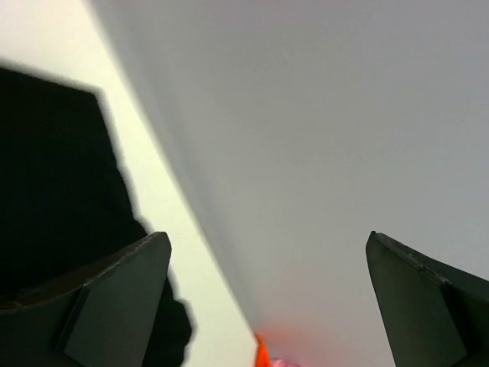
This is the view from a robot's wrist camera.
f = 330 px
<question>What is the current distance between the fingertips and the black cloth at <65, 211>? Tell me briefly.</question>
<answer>Around 14.9 cm to the black cloth at <65, 211>.</answer>
